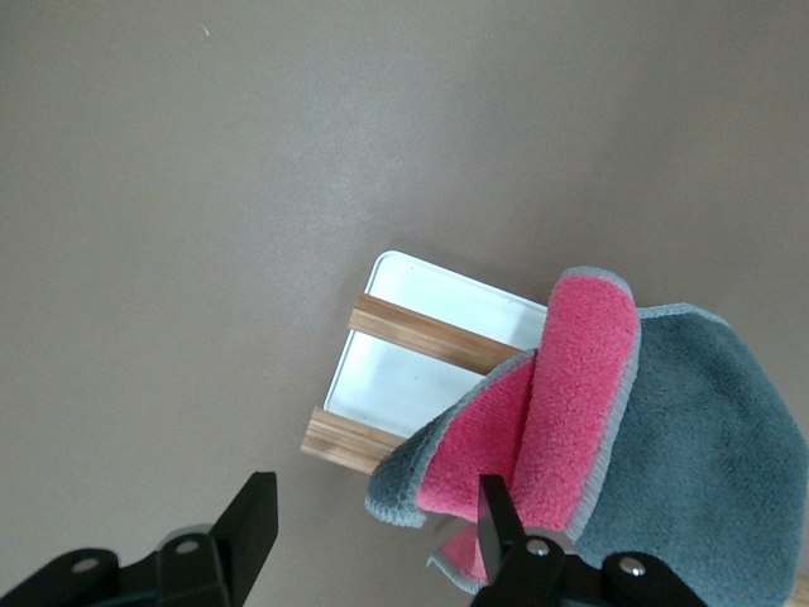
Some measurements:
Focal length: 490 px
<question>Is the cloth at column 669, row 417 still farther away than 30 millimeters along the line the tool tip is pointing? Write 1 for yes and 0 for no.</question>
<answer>0</answer>
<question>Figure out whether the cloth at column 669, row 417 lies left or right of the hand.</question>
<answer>right</answer>
